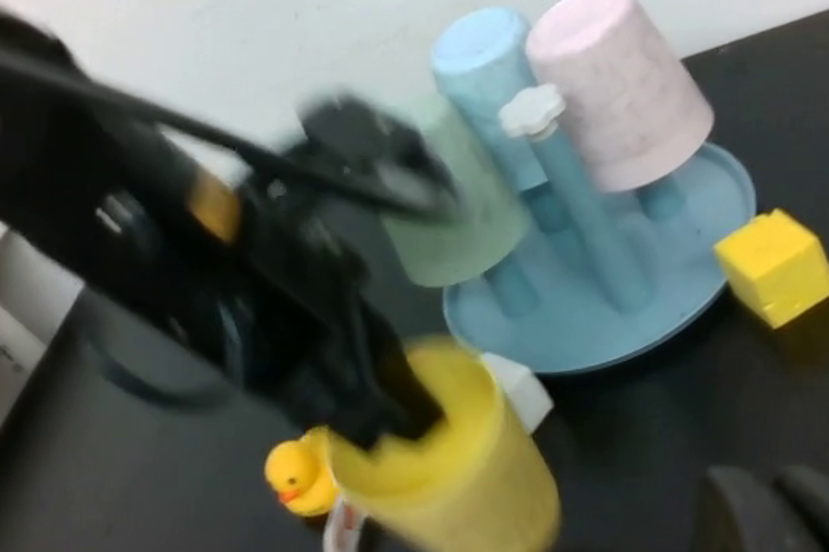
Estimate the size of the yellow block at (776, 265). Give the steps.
Real size ≈ 4.5 cm
Edge pixels: (749, 223), (804, 310)
Apparent size = √((804 - 749)² + (310 - 223)²) = 103 px
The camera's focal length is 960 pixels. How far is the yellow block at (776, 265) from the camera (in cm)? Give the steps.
Distance = focal length × real size / apparent size = 960 × 4.5 / 103 = 41.9 cm
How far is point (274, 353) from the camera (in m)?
0.317
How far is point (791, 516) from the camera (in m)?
0.098
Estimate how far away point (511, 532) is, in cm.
36.7
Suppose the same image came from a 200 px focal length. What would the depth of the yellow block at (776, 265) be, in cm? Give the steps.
Distance = focal length × real size / apparent size = 200 × 4.5 / 103 = 8.7 cm
